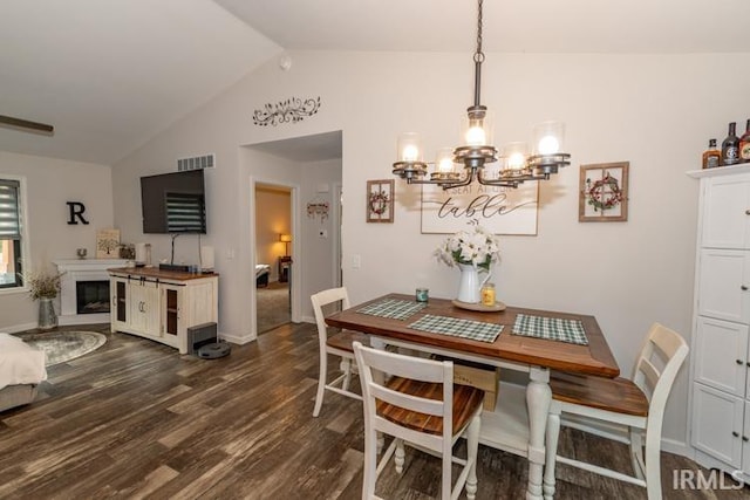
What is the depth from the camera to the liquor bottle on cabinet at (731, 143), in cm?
185.0
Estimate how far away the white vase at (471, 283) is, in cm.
234.0
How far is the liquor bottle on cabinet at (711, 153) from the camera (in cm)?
192.0
